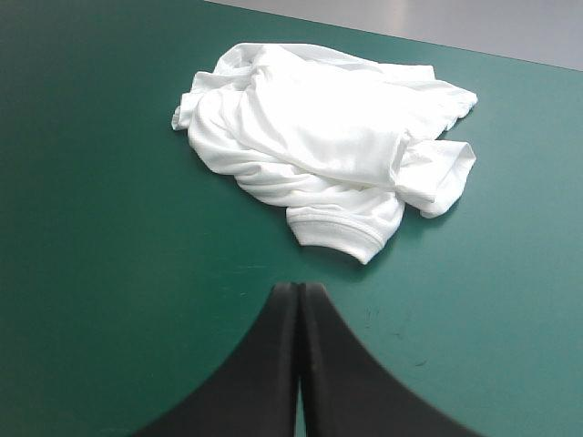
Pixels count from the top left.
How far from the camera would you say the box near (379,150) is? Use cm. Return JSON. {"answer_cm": null}
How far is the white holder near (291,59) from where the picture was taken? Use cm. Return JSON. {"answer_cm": null}
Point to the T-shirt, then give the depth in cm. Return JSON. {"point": [319, 147], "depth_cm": 45.1}
